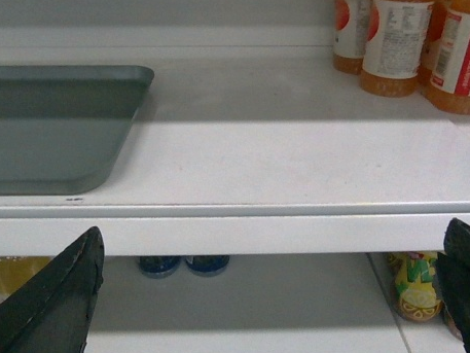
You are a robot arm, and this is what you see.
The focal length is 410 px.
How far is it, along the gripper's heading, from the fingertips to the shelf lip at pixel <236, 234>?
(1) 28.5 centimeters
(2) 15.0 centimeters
2
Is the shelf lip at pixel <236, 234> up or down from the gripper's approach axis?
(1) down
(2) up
1
